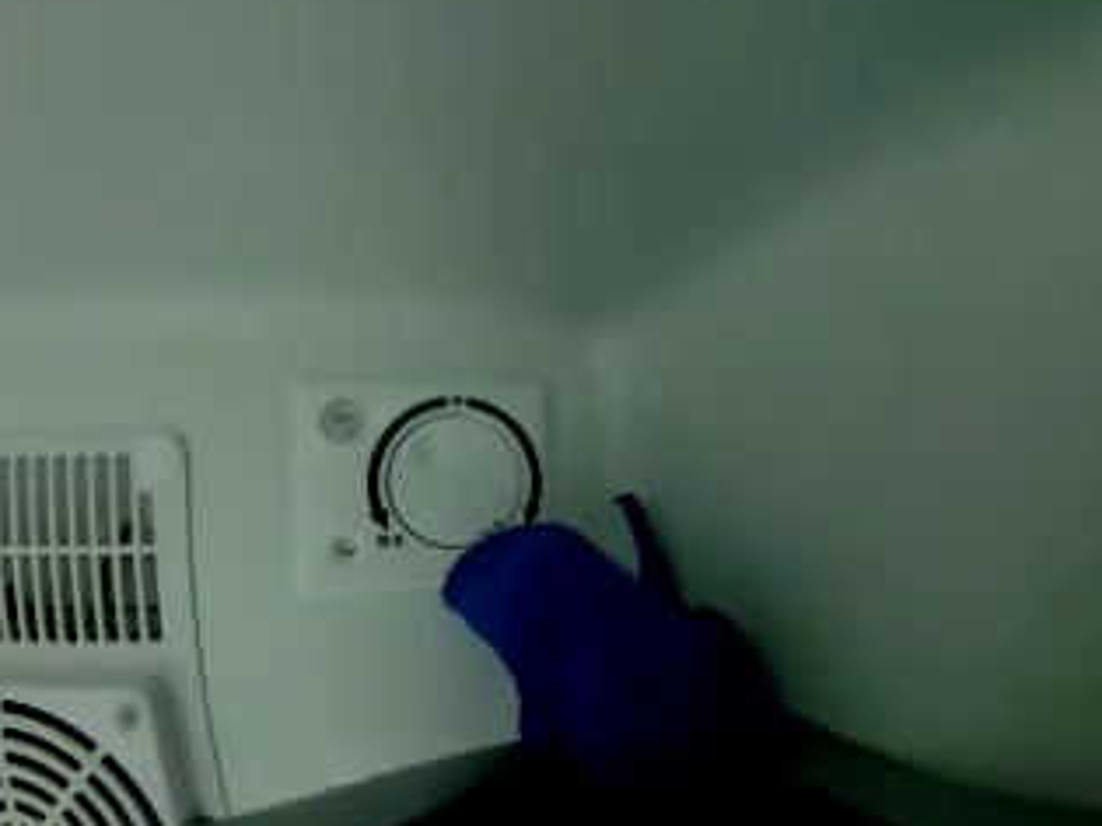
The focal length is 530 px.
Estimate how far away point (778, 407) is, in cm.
10.0
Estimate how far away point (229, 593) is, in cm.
10.9
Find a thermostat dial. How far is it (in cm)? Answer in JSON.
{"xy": [453, 477], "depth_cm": 13.2}
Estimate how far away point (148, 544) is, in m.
0.102
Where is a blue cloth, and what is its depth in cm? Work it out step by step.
Pixel: (564, 635)
Edge pixels: (540, 522), (685, 773)
Size in the image = √((685 - 540)² + (773 - 522)²) = 290 px
Physical size ≈ 5.5 cm
Depth = focal length · physical size / size in the image = 530 · 5.5 / 290 = 10.1 cm
